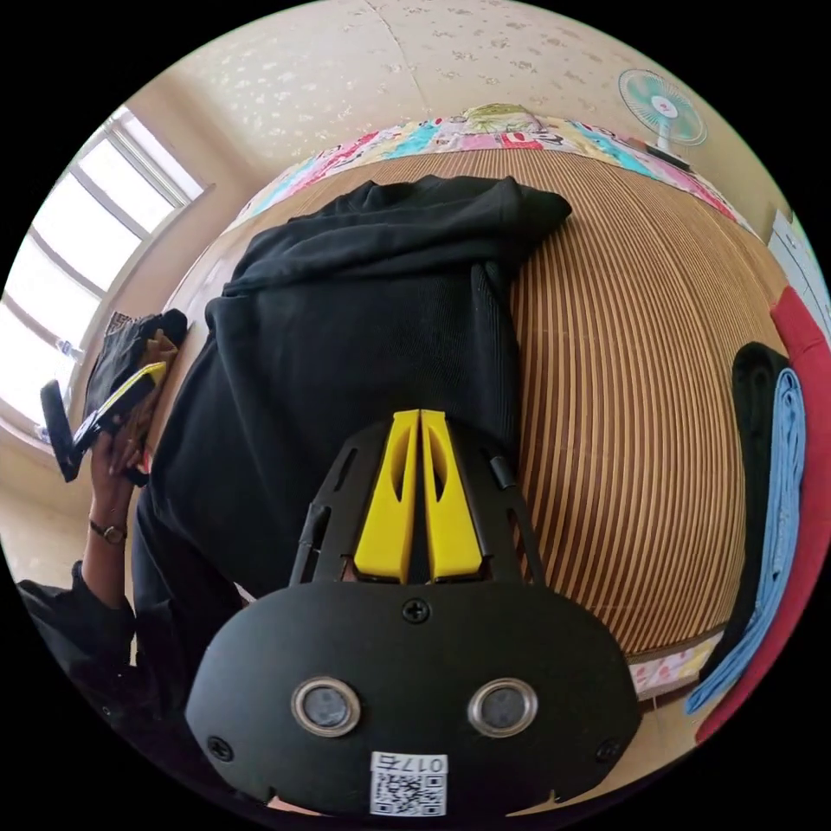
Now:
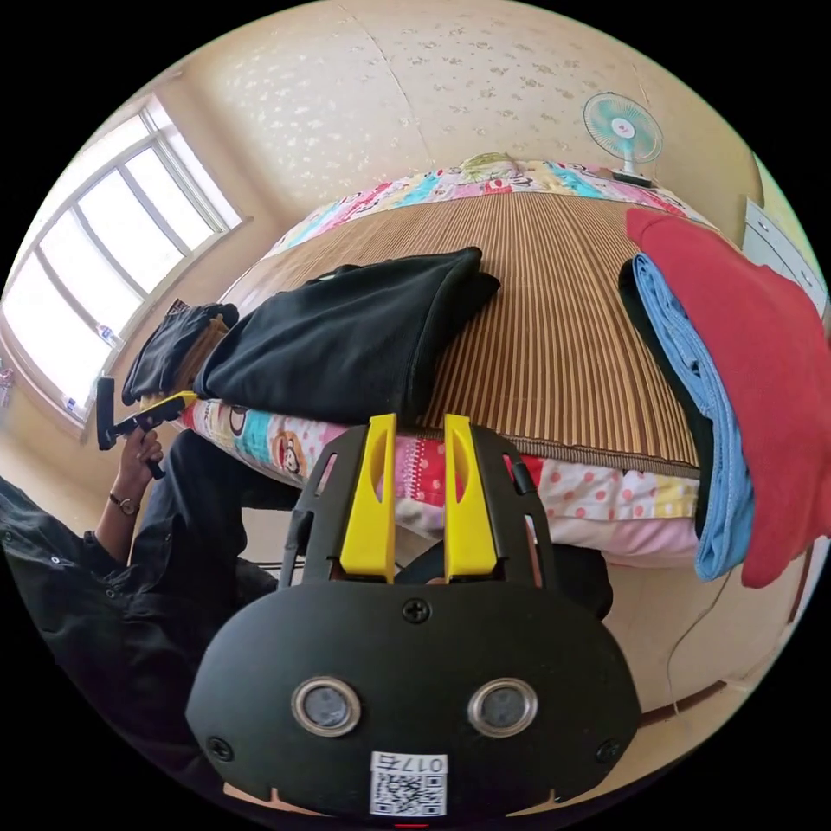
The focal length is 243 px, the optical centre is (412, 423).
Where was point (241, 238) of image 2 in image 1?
[202, 210]
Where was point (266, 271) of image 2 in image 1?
[223, 250]
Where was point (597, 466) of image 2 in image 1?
[673, 651]
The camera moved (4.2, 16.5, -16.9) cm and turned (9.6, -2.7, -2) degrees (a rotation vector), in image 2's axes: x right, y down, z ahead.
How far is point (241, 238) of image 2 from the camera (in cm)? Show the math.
Match in image 1: (202, 210)
Lens distortion: too large to triangulate
Estimated depth ≈ 136.3 cm
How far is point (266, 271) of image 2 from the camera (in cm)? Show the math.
Match in image 1: (223, 250)
Lens distortion: too large to triangulate
Estimated depth ≈ 91.0 cm
